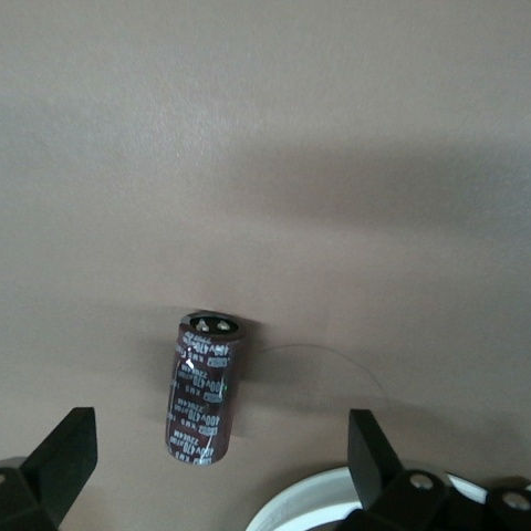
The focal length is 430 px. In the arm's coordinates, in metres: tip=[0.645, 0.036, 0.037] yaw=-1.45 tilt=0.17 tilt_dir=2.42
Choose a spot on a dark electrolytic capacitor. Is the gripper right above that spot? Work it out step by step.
Dark electrolytic capacitor: at (209, 353)
Spot straight below the gripper: (230, 408)
Offset right in the image ≈ -0.007 m
Offset up in the image ≈ 0.026 m
Image right, in the arm's axes = (cos(yaw), sin(yaw)) = (cos(-1.45), sin(-1.45)) = (0.121, -0.993)
Image up, in the arm's axes = (-sin(yaw), cos(yaw)) = (0.993, 0.121)
Move = offset right × image right + offset up × image up = -0.007 × (0.121, -0.993) + 0.026 × (0.993, 0.121) = (0.025, 0.010) m
New position = tip + move = (0.645, 0.036) + (0.025, 0.010) = (0.670, 0.046) m
Length of the move = √(0.025² + 0.010²) = 0.027 m
Lined up (within 0.02 m)? 0.027 ≥ 0.02, so no
